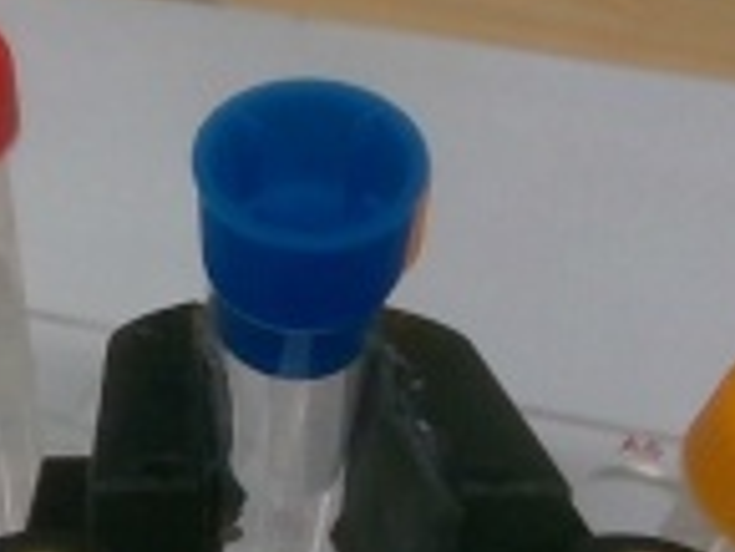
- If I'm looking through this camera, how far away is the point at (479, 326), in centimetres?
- About 27.7 centimetres.
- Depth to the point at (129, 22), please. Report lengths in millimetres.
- I'd estimate 348 millimetres.
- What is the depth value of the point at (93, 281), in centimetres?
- About 26.8 centimetres.
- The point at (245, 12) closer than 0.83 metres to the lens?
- yes
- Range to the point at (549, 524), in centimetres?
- 7.5 centimetres from the camera.
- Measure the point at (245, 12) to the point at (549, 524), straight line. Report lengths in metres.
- approx 0.306 metres
